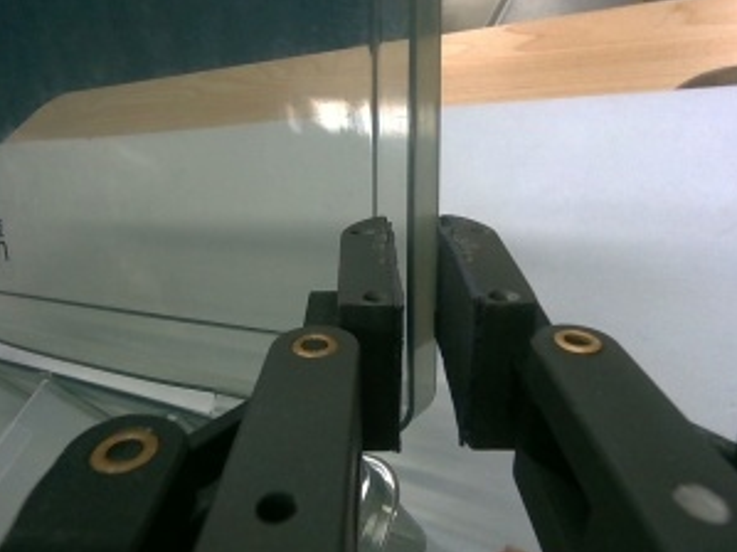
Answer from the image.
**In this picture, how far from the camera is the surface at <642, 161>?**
Looks like 168 millimeters.

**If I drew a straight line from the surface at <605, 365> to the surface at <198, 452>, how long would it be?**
It's about 51 millimeters.

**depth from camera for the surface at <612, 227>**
Roughly 156 millimeters from the viewpoint.

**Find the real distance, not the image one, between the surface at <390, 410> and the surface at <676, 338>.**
roughly 86 millimeters

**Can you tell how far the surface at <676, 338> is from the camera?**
Close to 129 millimeters.

